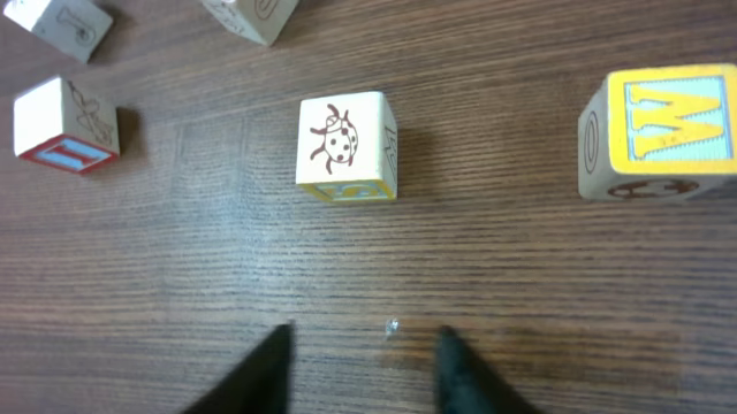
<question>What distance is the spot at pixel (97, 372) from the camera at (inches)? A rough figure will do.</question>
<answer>The z-distance from the camera to the spot at pixel (97, 372) is 7 inches.</answer>
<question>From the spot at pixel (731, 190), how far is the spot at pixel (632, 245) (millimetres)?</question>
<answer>Straight-line distance, the spot at pixel (731, 190) to the spot at pixel (632, 245): 33 millimetres.</answer>
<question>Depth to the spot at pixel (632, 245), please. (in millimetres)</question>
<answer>In this image, the depth of the spot at pixel (632, 245) is roughly 119 millimetres.</answer>
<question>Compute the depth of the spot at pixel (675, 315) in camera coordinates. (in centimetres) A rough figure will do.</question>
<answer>The range from the camera to the spot at pixel (675, 315) is 11 centimetres.</answer>
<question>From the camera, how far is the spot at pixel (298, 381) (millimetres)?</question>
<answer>The camera sees the spot at pixel (298, 381) at a depth of 140 millimetres.</answer>
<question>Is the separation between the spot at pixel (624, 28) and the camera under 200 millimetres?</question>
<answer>Yes.</answer>
